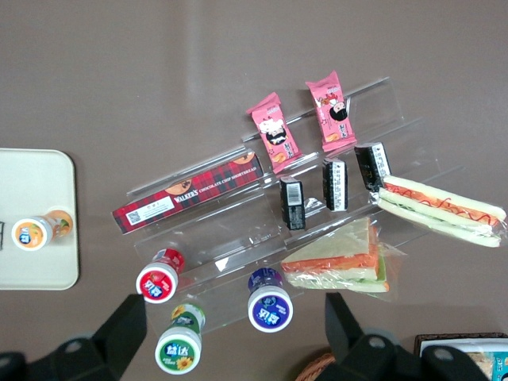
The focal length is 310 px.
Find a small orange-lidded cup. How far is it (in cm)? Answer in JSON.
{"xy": [34, 232], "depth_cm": 48.7}
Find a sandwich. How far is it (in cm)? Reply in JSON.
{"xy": [464, 218], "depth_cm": 36.9}
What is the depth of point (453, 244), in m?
0.624
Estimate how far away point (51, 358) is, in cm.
9.3
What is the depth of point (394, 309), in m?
0.637
